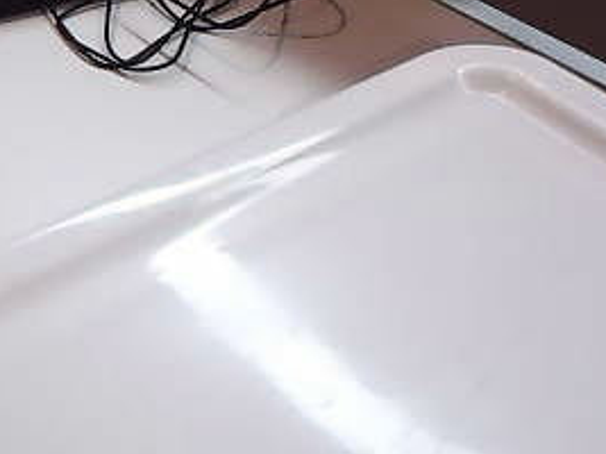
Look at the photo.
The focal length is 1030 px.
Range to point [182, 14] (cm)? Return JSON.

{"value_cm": 68.1}

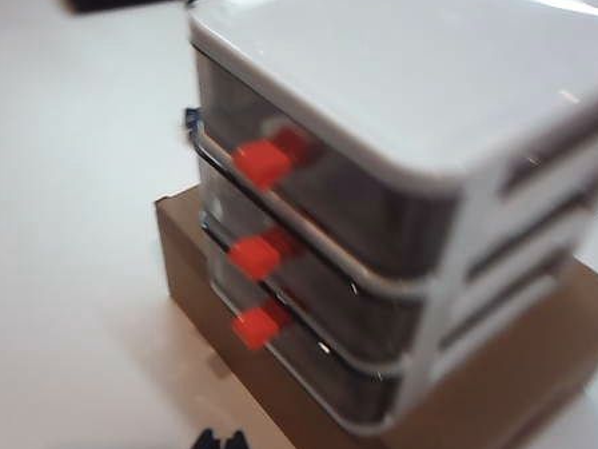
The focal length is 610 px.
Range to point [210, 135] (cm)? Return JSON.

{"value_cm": 23.5}

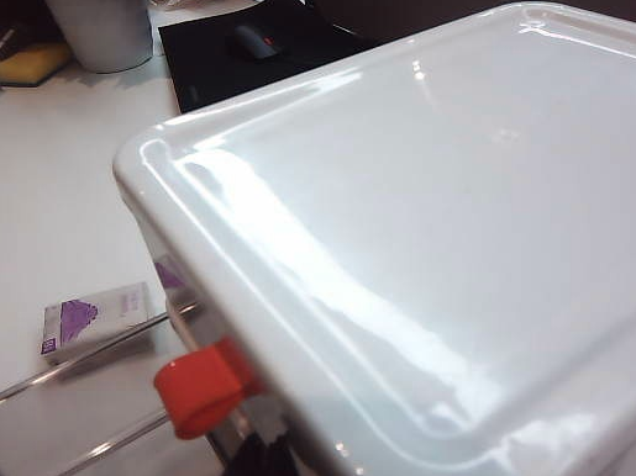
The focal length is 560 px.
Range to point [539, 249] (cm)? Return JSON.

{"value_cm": 10.3}

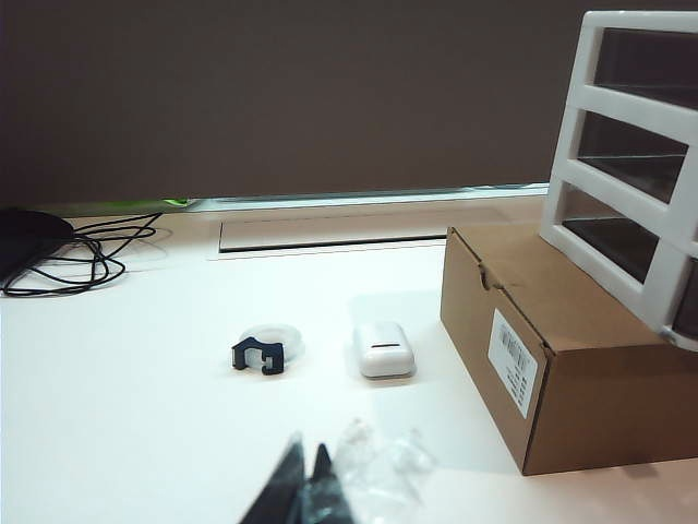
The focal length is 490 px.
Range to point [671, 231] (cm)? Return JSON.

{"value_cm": 25.9}

